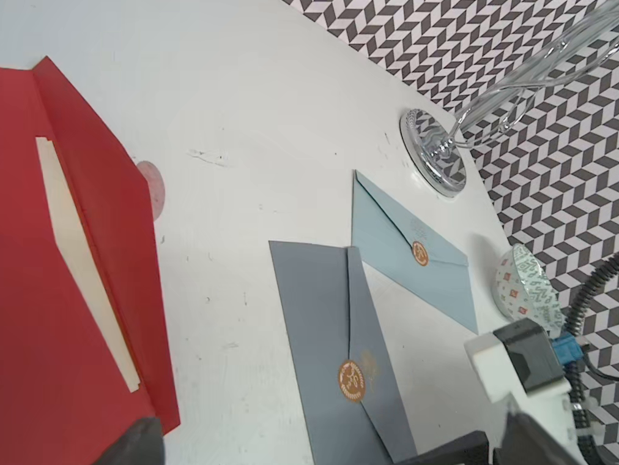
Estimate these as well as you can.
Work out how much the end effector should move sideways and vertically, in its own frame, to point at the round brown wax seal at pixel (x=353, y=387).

To line the gripper up with the round brown wax seal at pixel (x=353, y=387) in its own frame, it should move 1.3 inches to the right and 7.6 inches down.

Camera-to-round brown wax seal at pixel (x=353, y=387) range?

That's 13.1 inches.

